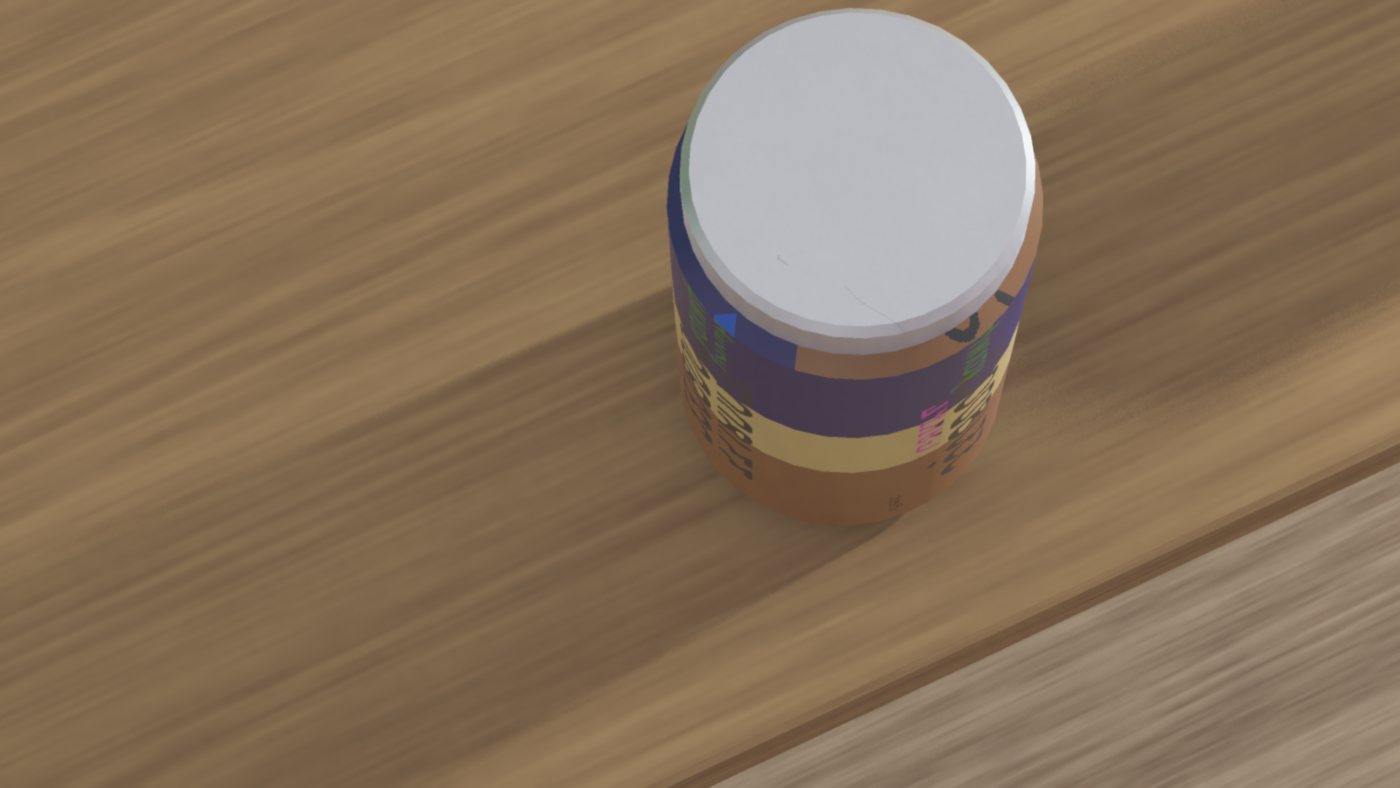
the point at (994, 174) z distance from camera (cm) = 65.8
the point at (1028, 150) depth from viewpoint (cm) = 66.0
the jar at (850, 262) observed depth (cm) = 65.2
camera-to-point at (126, 180) distance (cm) = 81.7
viewer distance to the point at (931, 122) (cm) = 66.2
closer to viewer the point at (827, 34) vs the point at (948, 25) = point at (827, 34)
